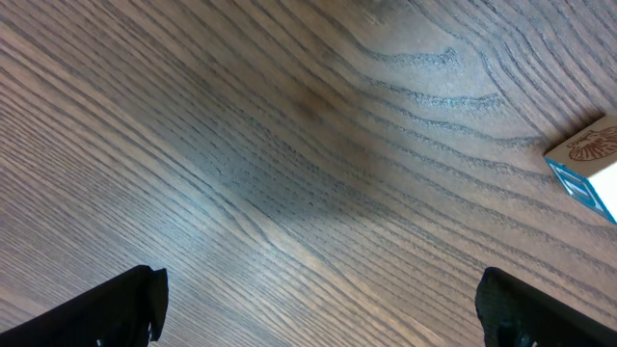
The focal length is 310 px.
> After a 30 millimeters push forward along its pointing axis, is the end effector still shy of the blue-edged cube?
yes
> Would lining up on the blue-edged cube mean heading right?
yes
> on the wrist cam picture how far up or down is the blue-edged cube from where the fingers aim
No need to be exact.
up by 20 millimeters
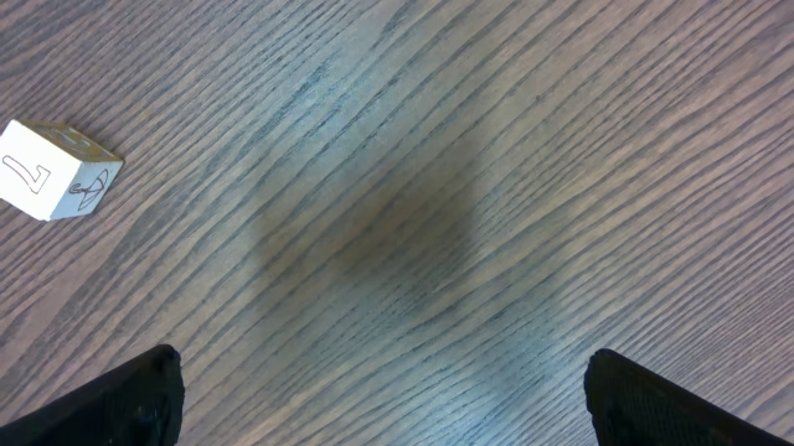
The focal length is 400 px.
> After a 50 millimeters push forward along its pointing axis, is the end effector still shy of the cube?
yes
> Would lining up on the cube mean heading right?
no
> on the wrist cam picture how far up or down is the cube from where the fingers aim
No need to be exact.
up by 24 millimeters
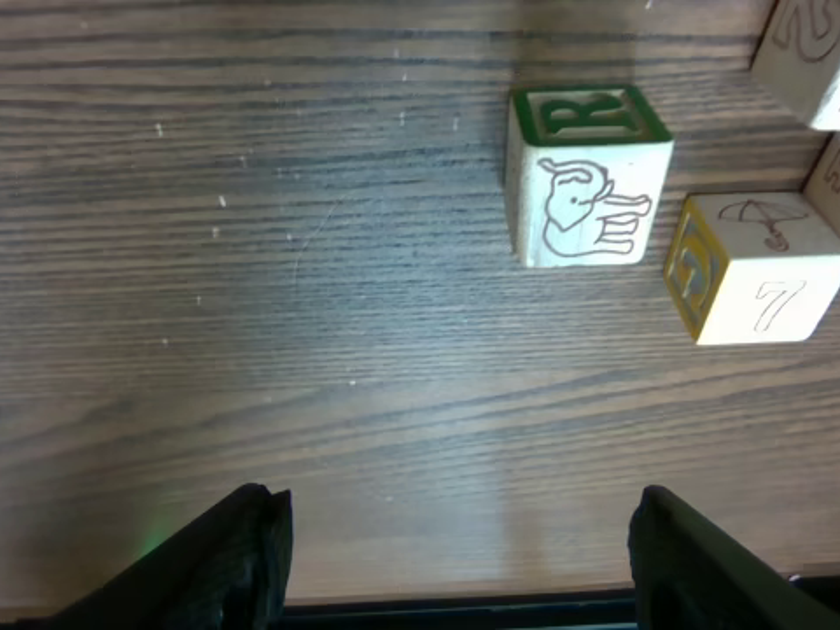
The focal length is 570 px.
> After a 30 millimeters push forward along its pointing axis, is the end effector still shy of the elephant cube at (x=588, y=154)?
yes
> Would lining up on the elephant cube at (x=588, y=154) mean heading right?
yes
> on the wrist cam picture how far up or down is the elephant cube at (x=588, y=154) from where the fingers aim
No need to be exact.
up by 52 millimeters
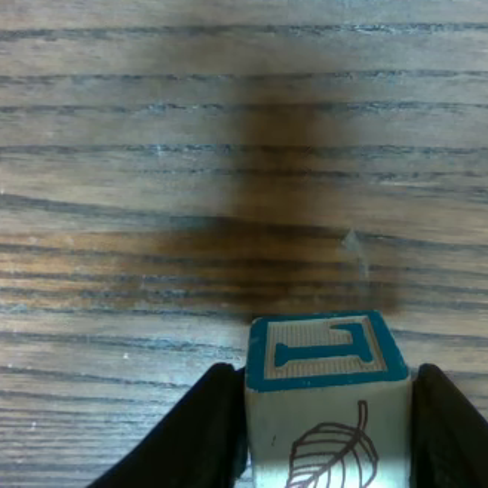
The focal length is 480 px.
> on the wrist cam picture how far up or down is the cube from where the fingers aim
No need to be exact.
up by 11 millimeters
